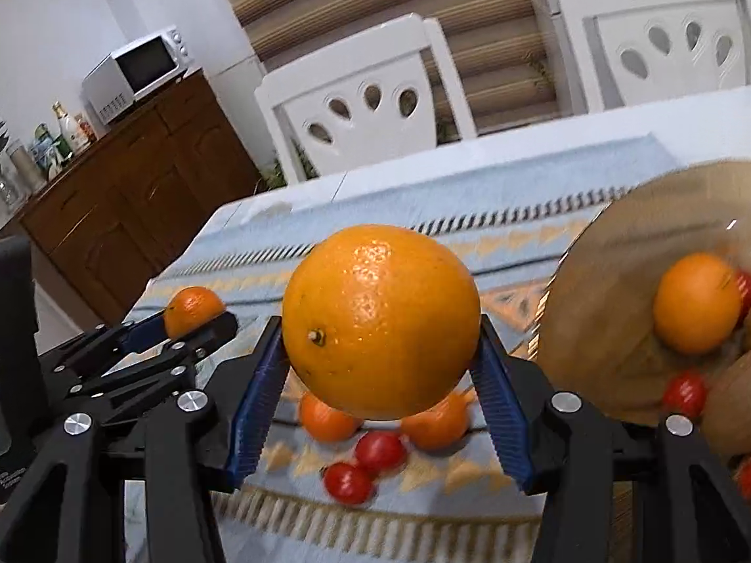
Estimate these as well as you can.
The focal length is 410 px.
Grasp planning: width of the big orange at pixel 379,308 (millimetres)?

Just about 51 mm.

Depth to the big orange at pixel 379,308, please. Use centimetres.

Close to 8.9 cm.

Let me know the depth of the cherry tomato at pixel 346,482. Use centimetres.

It's roughly 20.3 cm from the lens.

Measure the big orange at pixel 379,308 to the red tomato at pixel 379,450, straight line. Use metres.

Somewhere around 0.170 m.

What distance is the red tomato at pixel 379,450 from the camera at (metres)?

The red tomato at pixel 379,450 sits about 0.214 m away.

